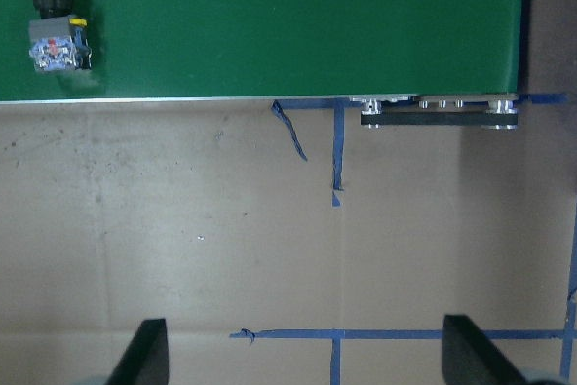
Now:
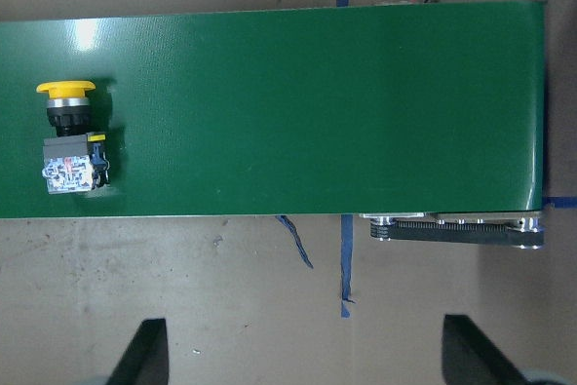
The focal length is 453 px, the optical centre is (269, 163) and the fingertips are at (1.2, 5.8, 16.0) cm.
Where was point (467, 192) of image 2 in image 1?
[448, 75]
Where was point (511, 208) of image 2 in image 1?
[488, 89]
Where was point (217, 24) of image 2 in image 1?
out of view
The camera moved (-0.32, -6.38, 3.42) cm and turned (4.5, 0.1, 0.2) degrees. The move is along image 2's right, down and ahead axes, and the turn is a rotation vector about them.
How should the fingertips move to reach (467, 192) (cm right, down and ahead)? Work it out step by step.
Same point in image 1: (448, 75)
Lens distortion: small
Without the rotation = (448, 75) rotated by (-4.5, -0.1, -0.2) degrees = (445, 111)
Shift in y = 111 - 192 = -81 px
Pixels from centre = 111 - 163 = -52 px
Depth = (focal length * move down - pixels from centre * move ahead) / shift = (453 * (-6.38) - (-52) * 3.42) / (-81) = (-2890.14 - (-177.84)) / (-81) = -2712.3 / (-81) = 33.5 cm
Right of the camera = (x - centre x) * depth / focal length = (467 - 269) * 33.5 / 453 = 14.6 cm
Down from the camera = (y - centre y) * depth / focal length = (192 - 163) * 33.5 / 453 = 2.1 cm
Offset = (right, down, depth) - fingertips = (14.6, 2.1, 33.5) - (1.2, 5.8, 16.0) = (13.4, -3.7, 17.5) cm
Would the fingertips close on that exact spot? no
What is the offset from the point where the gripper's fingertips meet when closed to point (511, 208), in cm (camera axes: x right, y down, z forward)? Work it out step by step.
Same point in image 1: (488, 89)
Lens distortion: small
Without the rotation = (488, 89) rotated by (-4.5, -0.1, -0.2) degrees = (485, 124)
Shift in y = 124 - 208 = -84 px
Pixels from centre = 124 - 163 = -39 px
Depth = (focal length * move down - pixels from centre * move ahead) / shift = (453 * (-6.38) - (-39) * 3.42) / (-84) = (-2890.14 - (-133.38)) / (-84) = -2756.76 / (-84) = 32.8 cm
Right of the camera = (x - centre x) * depth / focal length = (511 - 269) * 32.8 / 453 = 17.5 cm
Down from the camera = (y - centre y) * depth / focal length = (208 - 163) * 32.8 / 453 = 3.3 cm
Offset = (right, down, depth) - fingertips = (17.5, 3.3, 32.8) - (1.2, 5.8, 16.0) = (16.3, -2.5, 16.8) cm
Would the fingertips close on that exact spot? no
